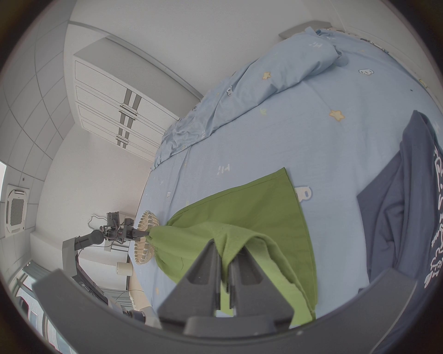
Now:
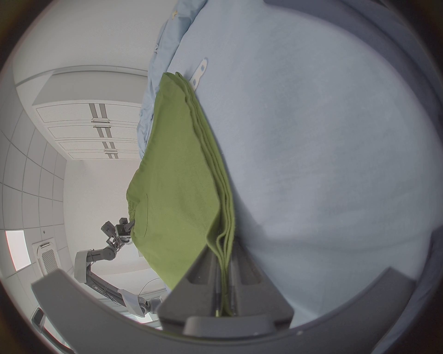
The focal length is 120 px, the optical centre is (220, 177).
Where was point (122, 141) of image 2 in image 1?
[138, 137]
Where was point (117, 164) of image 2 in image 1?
[121, 153]
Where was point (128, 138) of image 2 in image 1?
[146, 137]
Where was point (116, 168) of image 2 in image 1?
[119, 156]
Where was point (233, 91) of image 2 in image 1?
[324, 235]
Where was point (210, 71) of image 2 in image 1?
[313, 206]
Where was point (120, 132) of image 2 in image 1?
[141, 129]
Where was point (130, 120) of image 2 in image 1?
[156, 123]
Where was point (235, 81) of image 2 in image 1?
[327, 231]
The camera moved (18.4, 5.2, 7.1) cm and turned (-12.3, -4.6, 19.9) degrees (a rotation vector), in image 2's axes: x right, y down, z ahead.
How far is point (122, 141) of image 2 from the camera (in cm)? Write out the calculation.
In image 1: (138, 137)
Lens distortion: too large to triangulate
Depth by eye ≈ 148.2 cm
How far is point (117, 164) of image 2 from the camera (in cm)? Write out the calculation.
In image 1: (121, 153)
Lens distortion: too large to triangulate
Depth by eye ≈ 211.9 cm
